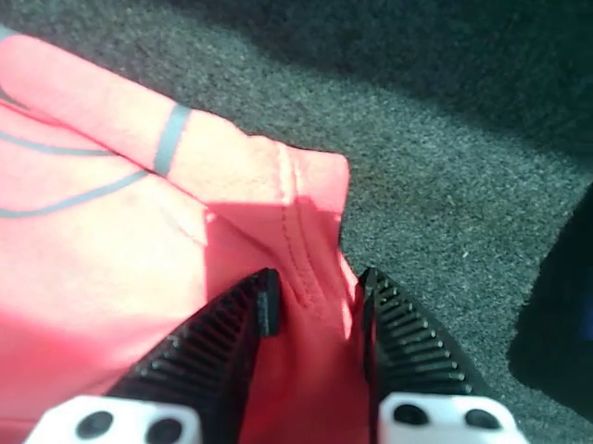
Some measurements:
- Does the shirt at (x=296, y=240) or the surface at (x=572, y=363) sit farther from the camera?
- The surface at (x=572, y=363).
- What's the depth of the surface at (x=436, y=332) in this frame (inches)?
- 3.9 in.
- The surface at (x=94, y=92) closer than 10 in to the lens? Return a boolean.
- True
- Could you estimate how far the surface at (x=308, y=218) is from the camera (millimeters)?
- 117 mm.
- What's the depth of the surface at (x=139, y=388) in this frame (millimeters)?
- 83 mm.
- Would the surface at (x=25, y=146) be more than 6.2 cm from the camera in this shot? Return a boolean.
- True
